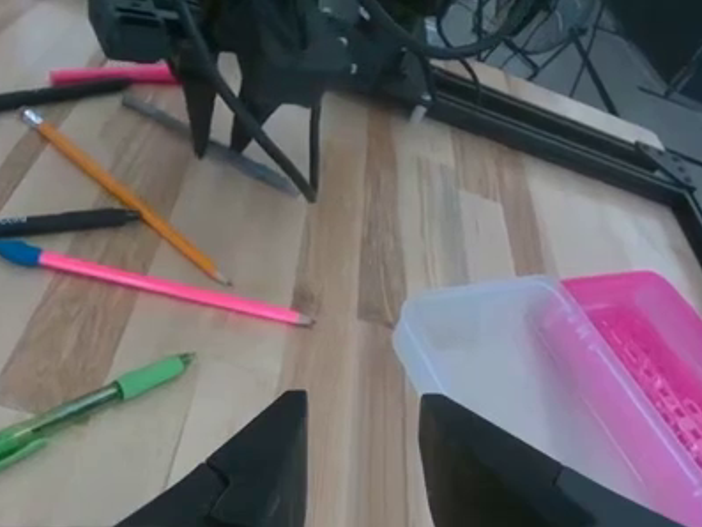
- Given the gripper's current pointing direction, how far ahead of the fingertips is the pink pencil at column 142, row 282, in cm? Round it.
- Roughly 21 cm
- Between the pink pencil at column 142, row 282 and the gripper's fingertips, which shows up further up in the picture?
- The pink pencil at column 142, row 282
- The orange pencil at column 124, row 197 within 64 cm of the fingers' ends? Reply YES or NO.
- YES
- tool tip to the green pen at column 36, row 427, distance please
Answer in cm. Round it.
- Roughly 20 cm
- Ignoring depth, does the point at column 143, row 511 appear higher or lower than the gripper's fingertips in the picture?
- Lower
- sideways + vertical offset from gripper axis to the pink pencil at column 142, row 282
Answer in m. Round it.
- 0.11 m left; 0.04 m down
